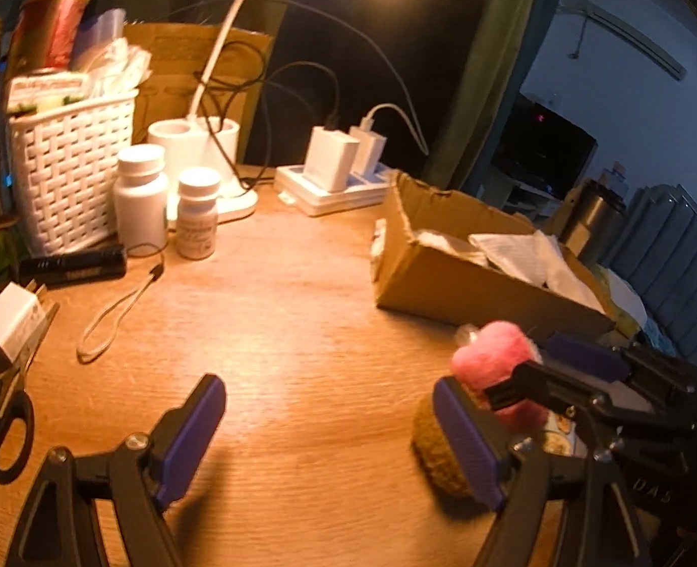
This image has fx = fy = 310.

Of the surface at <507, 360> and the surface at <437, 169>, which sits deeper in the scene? the surface at <437, 169>
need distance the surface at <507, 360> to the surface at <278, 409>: about 12.5 centimeters
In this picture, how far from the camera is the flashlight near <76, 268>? about 14.5 centimeters
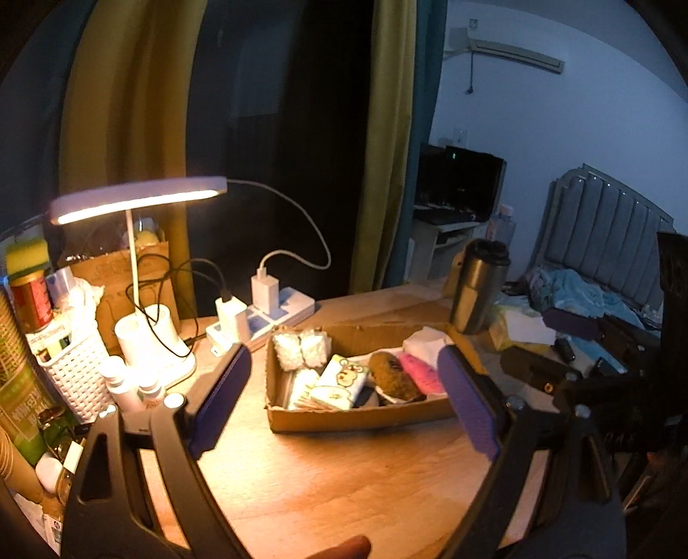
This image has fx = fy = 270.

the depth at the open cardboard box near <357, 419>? about 24.8 centimeters
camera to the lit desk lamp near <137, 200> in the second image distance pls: about 13.9 centimeters
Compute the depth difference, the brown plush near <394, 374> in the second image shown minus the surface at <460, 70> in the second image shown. about -116.6 centimeters
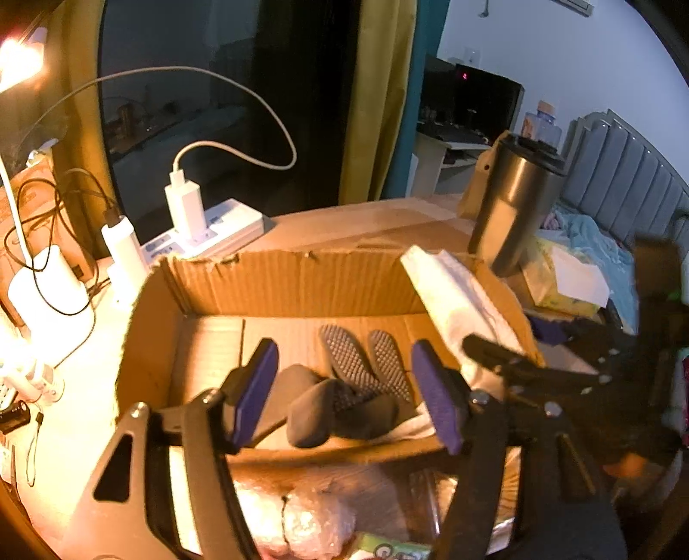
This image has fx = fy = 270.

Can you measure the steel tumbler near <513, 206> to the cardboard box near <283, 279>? about 23.9 centimeters
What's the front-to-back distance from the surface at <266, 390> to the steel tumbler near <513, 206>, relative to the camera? about 13.6 centimeters
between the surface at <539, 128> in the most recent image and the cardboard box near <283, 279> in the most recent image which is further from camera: the surface at <539, 128> in the most recent image
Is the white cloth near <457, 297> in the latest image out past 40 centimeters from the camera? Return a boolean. false
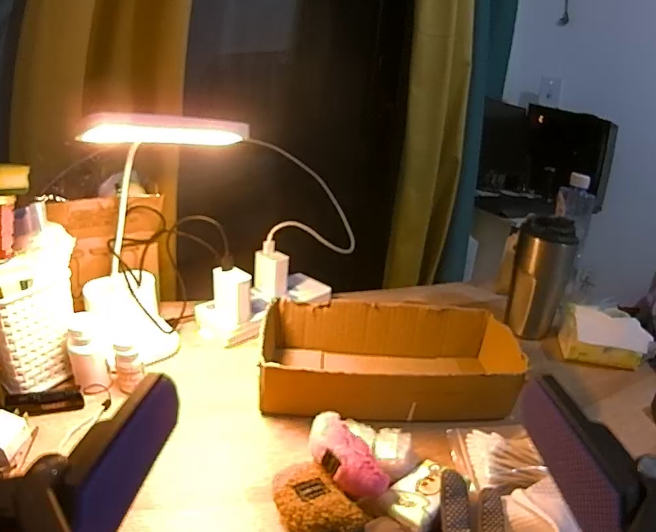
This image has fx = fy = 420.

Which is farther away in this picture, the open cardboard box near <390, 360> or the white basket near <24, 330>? the open cardboard box
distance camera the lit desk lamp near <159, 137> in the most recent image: about 30.9 centimeters
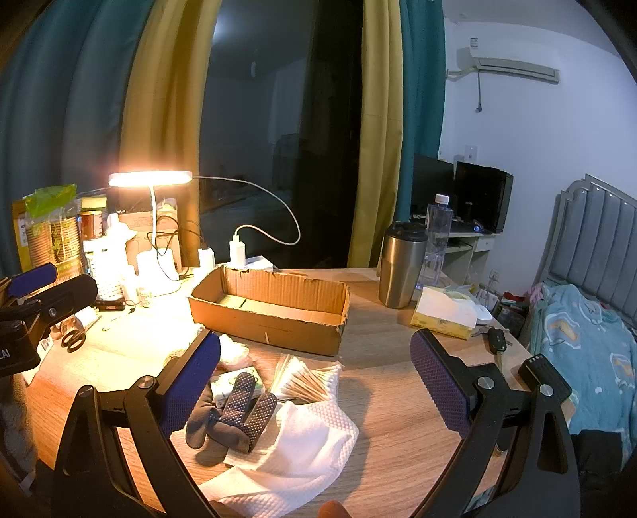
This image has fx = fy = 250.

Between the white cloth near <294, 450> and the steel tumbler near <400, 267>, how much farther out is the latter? about 25.9 centimeters
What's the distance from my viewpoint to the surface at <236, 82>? about 74.3 centimeters
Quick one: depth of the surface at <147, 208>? about 50.6 centimeters
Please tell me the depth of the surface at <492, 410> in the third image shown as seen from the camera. about 6.5 centimeters
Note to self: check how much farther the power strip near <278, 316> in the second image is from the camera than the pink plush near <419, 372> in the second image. about 11.4 centimeters
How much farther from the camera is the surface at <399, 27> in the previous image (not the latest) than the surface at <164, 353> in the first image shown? 87.0 centimeters
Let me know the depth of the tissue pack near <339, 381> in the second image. about 27.0 centimeters
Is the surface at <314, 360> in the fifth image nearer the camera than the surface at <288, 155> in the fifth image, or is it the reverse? the surface at <314, 360> in the fifth image
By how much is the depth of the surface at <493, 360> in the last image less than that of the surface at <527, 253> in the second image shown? 138.5 centimeters
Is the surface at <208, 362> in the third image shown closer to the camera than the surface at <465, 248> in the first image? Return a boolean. true
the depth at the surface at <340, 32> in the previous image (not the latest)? about 102.6 centimeters
